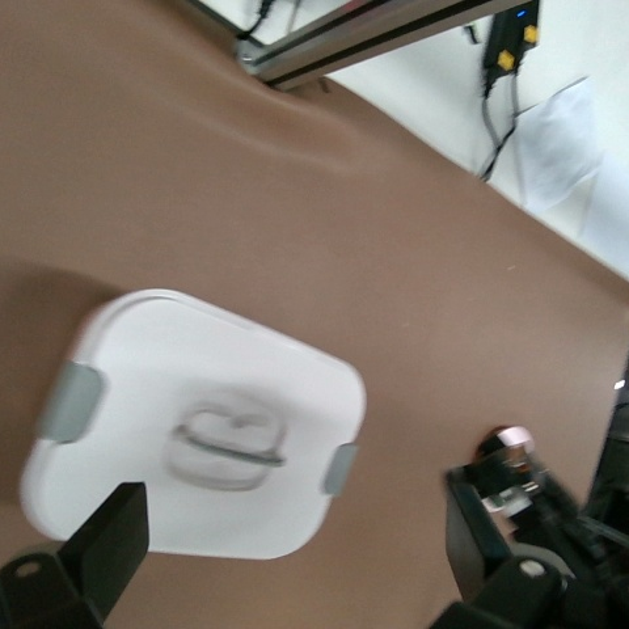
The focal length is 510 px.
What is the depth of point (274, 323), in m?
0.692
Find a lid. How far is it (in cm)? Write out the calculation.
Pixel: (169, 395)
Edges: (153, 551), (241, 317)
Size in pixels = √((241 − 153)² + (551 − 317)²) = 250 px
Actual size ≈ 24.1 cm
Depth = focal length × actual size ÷ size in pixels = 510 × 24.1 ÷ 250 = 49.2 cm
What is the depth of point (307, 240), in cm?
70.1
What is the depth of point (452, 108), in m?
0.826
